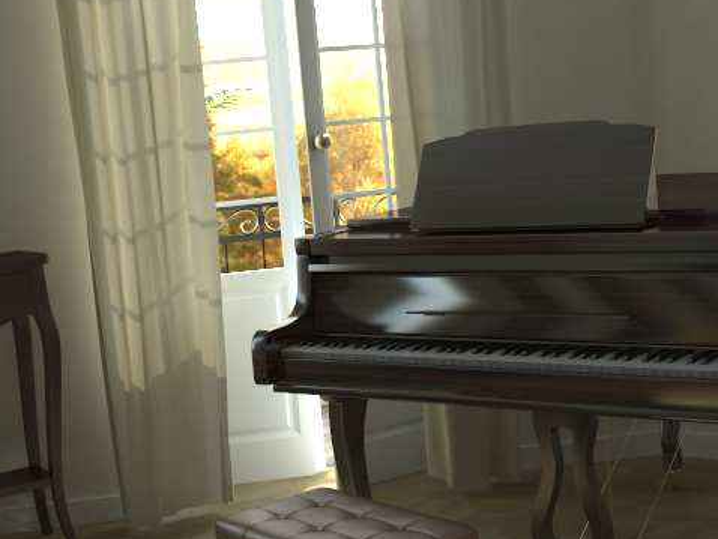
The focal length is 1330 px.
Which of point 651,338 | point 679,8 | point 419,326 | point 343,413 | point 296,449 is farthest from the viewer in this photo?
point 296,449

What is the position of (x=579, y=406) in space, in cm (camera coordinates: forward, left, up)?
(335, -55, -34)

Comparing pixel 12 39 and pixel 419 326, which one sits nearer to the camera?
pixel 419 326

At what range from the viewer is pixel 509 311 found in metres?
3.66

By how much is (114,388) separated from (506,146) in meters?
2.03

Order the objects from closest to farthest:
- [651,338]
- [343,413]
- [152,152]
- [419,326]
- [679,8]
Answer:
[651,338], [419,326], [343,413], [152,152], [679,8]

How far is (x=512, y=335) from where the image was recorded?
366 centimetres

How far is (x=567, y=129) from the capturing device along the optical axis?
3.68 metres

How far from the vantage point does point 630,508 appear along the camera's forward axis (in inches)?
193

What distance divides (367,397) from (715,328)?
963mm

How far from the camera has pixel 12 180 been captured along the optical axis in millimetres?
5048

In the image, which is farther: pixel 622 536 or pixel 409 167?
pixel 409 167

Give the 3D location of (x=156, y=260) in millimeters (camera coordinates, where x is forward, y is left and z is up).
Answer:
(5008, 765, 34)

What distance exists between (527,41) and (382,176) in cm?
78

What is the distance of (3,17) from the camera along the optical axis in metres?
4.98

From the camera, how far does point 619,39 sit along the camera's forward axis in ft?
17.7

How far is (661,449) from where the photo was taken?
220 inches

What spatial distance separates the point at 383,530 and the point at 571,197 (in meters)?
1.09

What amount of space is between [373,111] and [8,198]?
1491mm

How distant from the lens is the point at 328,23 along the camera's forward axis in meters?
5.27

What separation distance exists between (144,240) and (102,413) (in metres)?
0.74

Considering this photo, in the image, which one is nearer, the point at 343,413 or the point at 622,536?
the point at 343,413

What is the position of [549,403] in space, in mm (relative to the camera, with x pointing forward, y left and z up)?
(3401, -479, -340)
